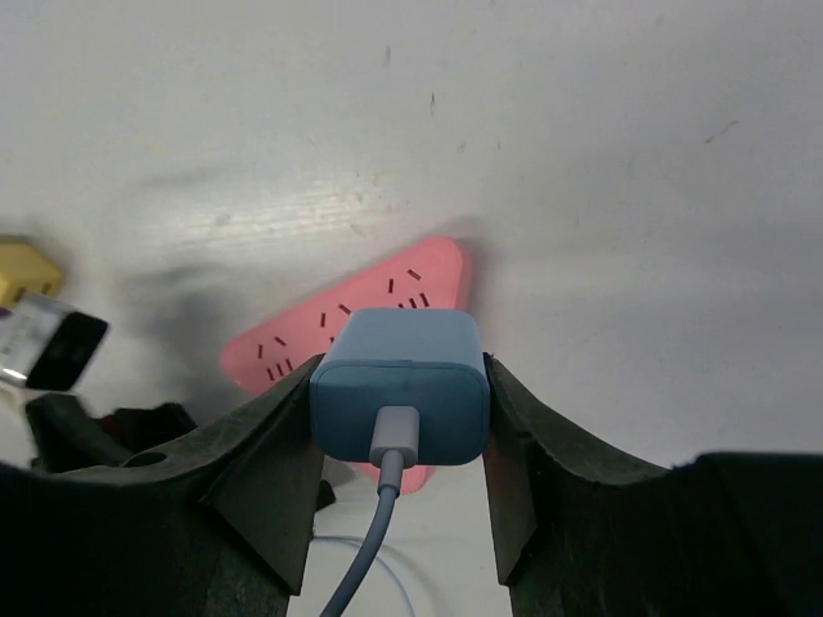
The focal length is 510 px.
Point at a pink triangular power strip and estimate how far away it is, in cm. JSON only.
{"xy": [430, 275], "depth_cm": 25.7}
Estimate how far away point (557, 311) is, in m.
0.282
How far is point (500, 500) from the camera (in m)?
0.100
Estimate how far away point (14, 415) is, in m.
0.350
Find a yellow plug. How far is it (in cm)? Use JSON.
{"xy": [27, 270], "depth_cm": 30.5}
